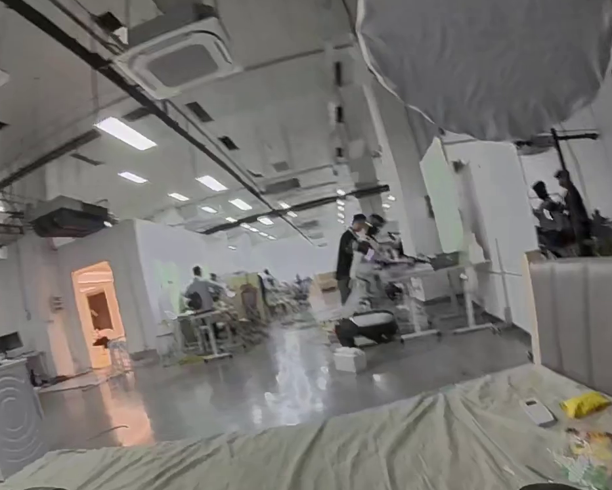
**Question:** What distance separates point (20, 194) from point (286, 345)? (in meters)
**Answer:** 6.329 m

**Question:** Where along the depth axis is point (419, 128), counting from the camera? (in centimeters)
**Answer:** The camera is 609.0 cm from point (419, 128).

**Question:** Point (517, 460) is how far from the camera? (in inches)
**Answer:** 23.0 in from the camera.

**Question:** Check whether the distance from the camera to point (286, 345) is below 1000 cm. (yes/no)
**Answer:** yes

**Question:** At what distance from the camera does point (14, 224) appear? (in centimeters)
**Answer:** Point (14, 224) sits about 616.6 cm away.

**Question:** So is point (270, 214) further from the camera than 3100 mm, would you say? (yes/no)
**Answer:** yes

